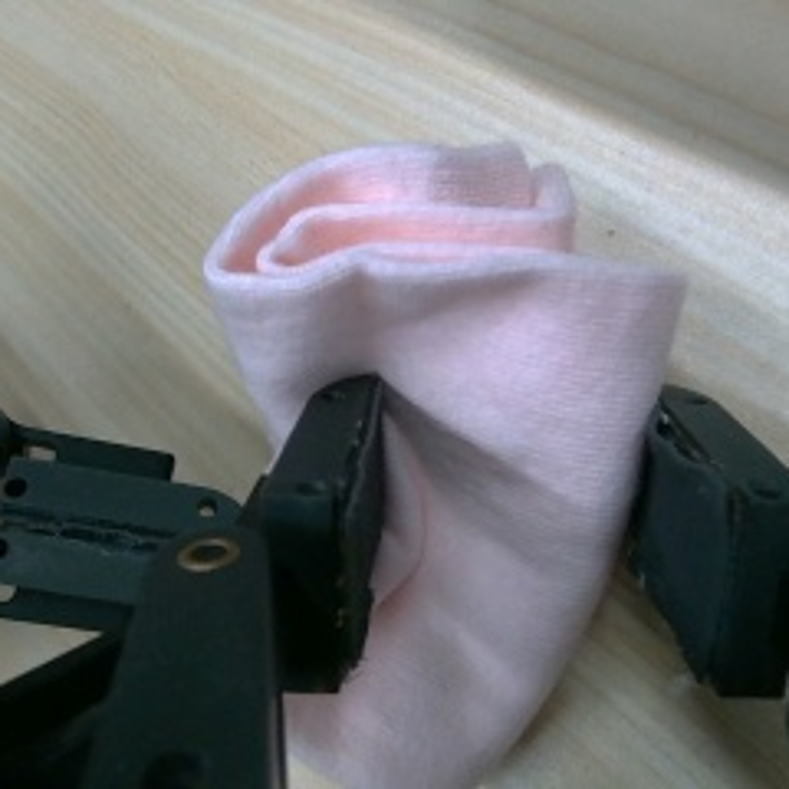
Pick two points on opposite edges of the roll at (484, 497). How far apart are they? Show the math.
True size ~ 7.2 cm
Opposite edges: (419, 147), (527, 723)
Size in pixels = sqrt((527 - 419)**2 + (723 - 147)**2) = 586 px
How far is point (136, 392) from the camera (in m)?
0.152
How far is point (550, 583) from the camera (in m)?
0.085
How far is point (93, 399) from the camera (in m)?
0.155
